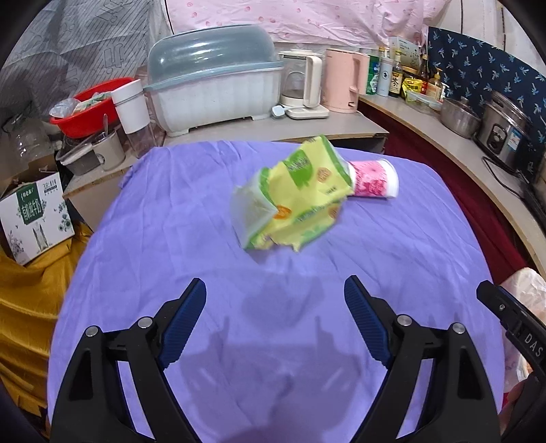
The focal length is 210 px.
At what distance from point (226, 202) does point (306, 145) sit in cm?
13.8

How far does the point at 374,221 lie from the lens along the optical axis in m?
0.281

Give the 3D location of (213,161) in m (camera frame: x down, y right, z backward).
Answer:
(-0.112, -0.112, -0.371)

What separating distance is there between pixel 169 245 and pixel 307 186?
187mm

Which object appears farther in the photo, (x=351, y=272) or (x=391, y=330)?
(x=351, y=272)

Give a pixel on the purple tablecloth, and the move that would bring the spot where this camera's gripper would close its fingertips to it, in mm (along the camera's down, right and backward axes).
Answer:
[171,211], offset (-49, -152, -155)

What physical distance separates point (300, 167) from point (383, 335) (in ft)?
0.615

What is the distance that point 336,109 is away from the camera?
659mm

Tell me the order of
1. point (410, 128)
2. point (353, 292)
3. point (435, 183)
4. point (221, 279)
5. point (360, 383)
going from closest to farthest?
1. point (353, 292)
2. point (360, 383)
3. point (221, 279)
4. point (435, 183)
5. point (410, 128)

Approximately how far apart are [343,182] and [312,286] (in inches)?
5.14

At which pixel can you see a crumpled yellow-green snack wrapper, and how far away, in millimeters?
(297, 198), 218 millimeters

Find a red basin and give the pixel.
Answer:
(89, 106)

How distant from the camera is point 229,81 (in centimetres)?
45.3

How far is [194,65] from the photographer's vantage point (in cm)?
40.9

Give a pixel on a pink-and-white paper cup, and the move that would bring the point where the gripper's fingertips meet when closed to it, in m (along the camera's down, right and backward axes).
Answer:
[374,179], offset (-0.096, 0.148, -0.150)

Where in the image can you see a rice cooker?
[505,130]

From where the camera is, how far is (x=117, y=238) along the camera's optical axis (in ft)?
0.816

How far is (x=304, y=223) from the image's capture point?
0.766ft

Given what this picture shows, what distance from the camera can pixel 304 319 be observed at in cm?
19.3

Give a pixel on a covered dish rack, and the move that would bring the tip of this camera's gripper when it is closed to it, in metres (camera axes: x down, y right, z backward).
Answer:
(212, 78), offset (-0.398, -0.157, -0.299)

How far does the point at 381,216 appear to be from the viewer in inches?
11.31

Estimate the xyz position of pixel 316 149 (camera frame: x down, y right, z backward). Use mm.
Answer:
(-90, 54, -251)

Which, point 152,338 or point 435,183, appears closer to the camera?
point 152,338
